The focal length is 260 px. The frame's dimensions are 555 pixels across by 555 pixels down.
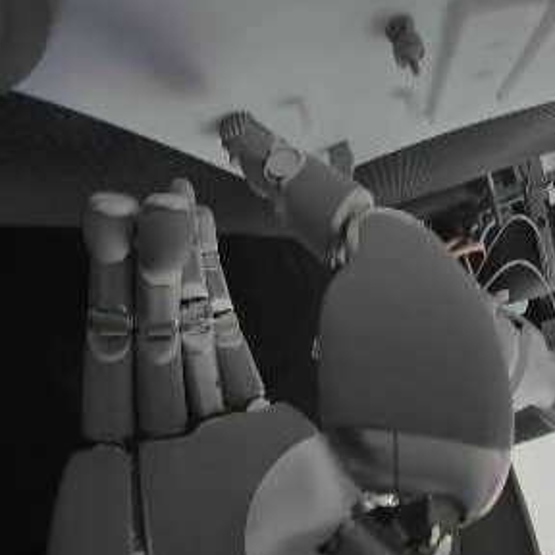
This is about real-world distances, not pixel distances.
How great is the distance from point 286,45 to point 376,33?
0.137ft

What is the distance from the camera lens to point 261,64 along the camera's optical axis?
0.324 ft

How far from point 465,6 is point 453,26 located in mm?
11

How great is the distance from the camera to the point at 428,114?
0.17 meters

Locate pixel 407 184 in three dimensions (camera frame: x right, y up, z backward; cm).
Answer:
(22.8, 12.8, -41.1)

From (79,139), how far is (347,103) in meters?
0.15

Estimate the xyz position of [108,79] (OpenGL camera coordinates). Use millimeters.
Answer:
(-67, 62, -78)

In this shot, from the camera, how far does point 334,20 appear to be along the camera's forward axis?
3.22 inches

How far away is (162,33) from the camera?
7.0 centimetres

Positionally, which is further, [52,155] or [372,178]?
[372,178]

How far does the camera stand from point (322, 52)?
0.324 feet

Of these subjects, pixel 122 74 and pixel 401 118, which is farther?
pixel 401 118

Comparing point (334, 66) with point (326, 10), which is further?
point (334, 66)

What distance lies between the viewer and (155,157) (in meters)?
0.15

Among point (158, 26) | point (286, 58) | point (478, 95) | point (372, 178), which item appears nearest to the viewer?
point (158, 26)

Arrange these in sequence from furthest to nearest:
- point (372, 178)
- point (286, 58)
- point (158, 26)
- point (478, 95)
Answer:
point (372, 178) → point (478, 95) → point (286, 58) → point (158, 26)

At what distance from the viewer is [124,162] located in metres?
0.14

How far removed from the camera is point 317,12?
77 mm

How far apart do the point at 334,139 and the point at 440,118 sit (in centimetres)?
9.5

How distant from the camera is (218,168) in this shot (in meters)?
0.19

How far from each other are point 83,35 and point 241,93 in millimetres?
75

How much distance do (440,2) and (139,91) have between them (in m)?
0.13

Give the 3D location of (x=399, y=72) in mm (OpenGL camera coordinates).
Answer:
(69, 91, -119)
